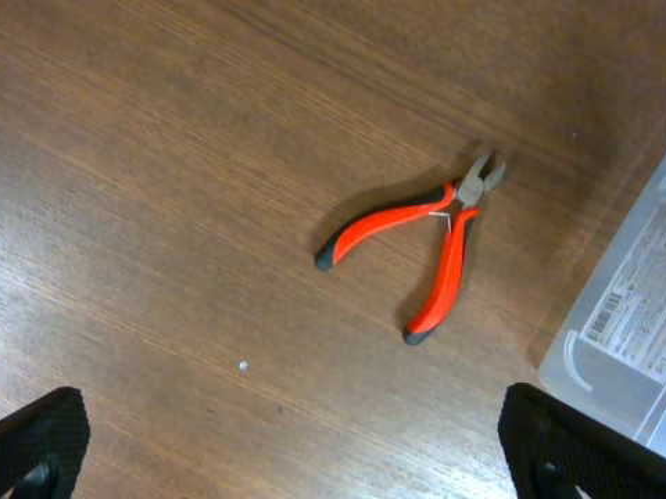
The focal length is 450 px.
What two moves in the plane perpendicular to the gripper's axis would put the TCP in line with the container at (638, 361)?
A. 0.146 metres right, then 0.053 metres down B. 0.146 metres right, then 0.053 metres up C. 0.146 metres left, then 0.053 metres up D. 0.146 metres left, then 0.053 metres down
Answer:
A.
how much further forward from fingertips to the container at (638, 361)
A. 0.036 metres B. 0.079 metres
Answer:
B.
